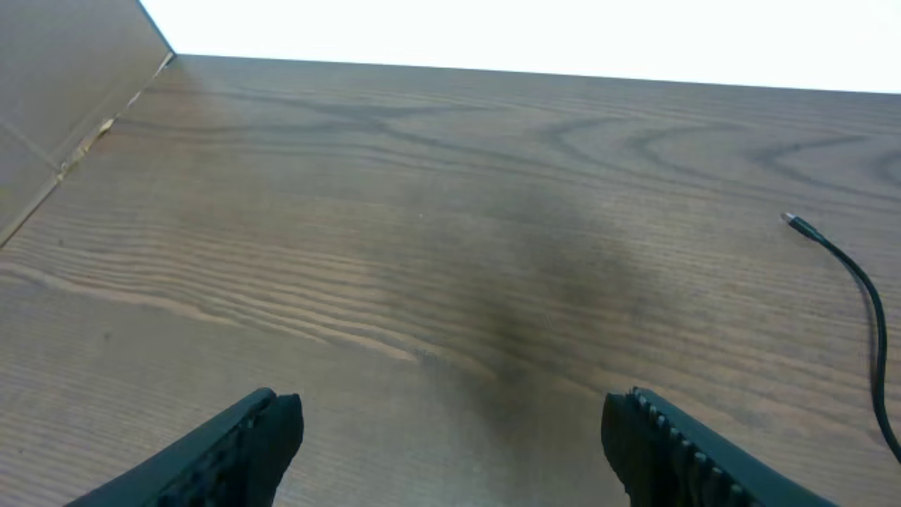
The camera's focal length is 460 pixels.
Is the separation between the wooden side board at x=452, y=251 and the tool tip below 10 cm?
=> Nope
